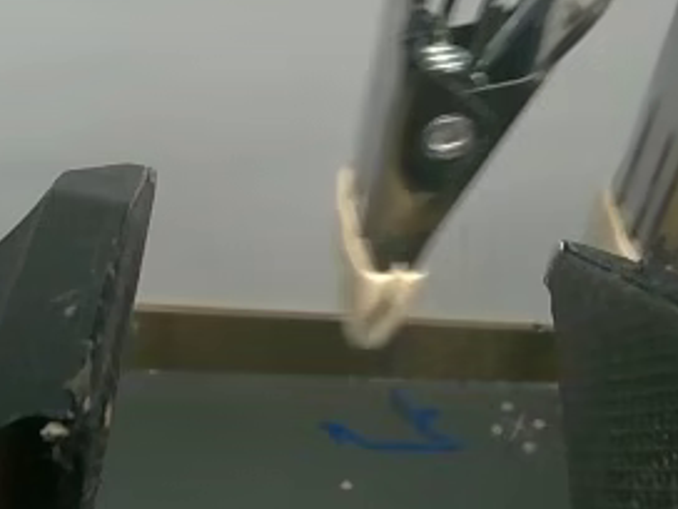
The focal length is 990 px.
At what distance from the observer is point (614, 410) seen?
91 mm

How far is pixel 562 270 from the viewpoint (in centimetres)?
11.1

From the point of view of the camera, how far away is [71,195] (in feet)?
0.29

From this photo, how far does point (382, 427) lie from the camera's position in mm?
900

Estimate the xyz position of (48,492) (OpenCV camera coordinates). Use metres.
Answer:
(-0.020, 0.016, 0.066)

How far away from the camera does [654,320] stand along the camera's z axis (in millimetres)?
88

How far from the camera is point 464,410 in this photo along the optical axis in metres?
0.92

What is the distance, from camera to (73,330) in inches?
2.73

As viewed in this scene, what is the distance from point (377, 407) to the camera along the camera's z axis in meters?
0.92

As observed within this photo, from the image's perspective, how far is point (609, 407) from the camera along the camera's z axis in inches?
3.65
